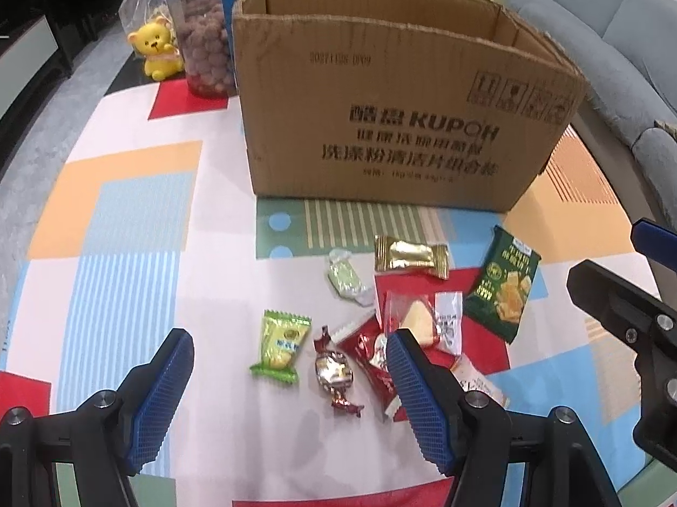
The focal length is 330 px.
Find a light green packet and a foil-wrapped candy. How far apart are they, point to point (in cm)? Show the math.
Light green packet: at (280, 345), depth ≈ 19.9 cm
Foil-wrapped candy: at (337, 376), depth ≈ 18.5 cm
Offset in the image plane ≈ 3.7 cm
Depth offset = 19.9 - 18.5 = 1.4 cm
Straight-line distance = sqrt(offset in the image plane^2 + depth offset^2) = sqrt(3.7^2 + 1.4^2) = 4.0 cm
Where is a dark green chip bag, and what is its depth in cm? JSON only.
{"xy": [502, 290], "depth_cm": 21.4}
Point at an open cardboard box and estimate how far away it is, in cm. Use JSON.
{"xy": [402, 107], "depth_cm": 17.8}
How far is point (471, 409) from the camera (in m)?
0.067
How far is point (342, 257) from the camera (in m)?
0.237
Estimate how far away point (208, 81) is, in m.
0.332
